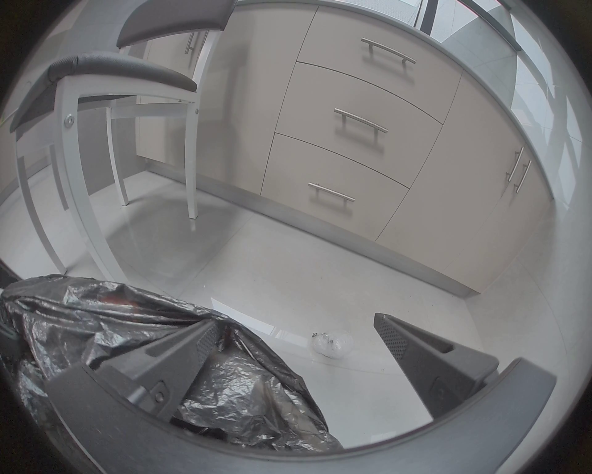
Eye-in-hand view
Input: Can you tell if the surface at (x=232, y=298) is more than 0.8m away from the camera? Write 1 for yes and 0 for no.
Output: 0
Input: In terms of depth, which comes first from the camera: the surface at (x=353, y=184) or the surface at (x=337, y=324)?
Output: surface at (x=337, y=324)
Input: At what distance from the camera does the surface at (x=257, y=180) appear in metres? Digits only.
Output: 0.538
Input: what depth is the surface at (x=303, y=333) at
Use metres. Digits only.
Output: 0.343
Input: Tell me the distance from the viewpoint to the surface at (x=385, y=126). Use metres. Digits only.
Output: 0.350
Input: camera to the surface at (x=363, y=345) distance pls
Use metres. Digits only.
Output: 0.349
